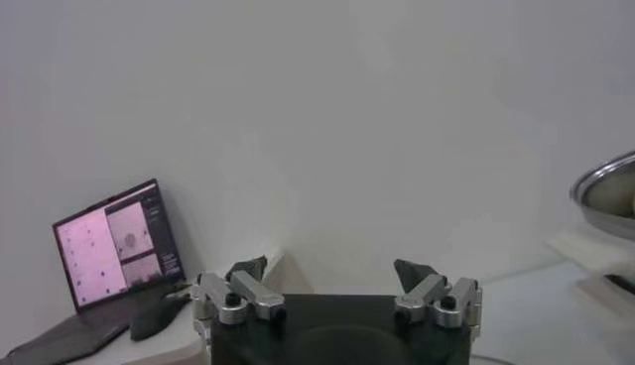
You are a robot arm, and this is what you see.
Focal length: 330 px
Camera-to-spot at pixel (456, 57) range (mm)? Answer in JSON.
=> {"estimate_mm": 591}
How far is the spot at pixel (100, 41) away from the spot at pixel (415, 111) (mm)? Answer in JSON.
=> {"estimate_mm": 733}
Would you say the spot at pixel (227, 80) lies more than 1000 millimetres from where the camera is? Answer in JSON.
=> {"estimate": false}
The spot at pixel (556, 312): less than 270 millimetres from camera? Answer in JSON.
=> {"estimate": false}
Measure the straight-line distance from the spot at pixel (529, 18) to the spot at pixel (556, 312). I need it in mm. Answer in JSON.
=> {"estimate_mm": 484}
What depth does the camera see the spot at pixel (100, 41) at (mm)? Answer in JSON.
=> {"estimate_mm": 754}
